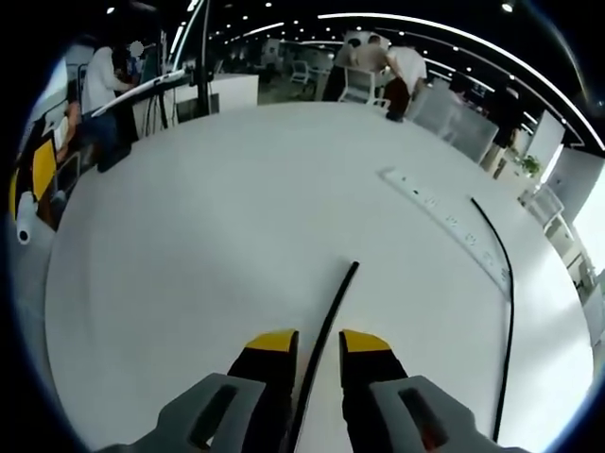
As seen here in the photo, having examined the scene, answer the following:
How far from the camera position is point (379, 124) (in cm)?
53.7

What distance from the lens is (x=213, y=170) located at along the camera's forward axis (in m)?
0.252

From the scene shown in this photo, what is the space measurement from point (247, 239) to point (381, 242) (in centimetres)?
13.7

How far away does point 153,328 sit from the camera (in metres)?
0.110

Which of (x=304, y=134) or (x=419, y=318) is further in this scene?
(x=304, y=134)

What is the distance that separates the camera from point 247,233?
0.616ft

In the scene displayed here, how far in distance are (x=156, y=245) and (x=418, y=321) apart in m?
0.262

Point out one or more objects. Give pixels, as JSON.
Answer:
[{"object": "cable", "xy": [341, 294]}]

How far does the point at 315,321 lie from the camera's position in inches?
5.60

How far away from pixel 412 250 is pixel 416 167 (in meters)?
0.243

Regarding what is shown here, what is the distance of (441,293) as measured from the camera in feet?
0.558

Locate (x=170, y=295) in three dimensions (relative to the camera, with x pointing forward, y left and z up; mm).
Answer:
(132, 118, -51)

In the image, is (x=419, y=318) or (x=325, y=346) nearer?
(x=325, y=346)

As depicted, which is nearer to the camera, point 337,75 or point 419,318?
point 419,318

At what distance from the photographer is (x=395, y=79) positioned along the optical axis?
1.837m

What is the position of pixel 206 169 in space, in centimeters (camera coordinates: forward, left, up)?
(25.1, 15.2, 9.5)

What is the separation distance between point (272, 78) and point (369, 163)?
5.072m

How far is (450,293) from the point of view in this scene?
6.72 inches
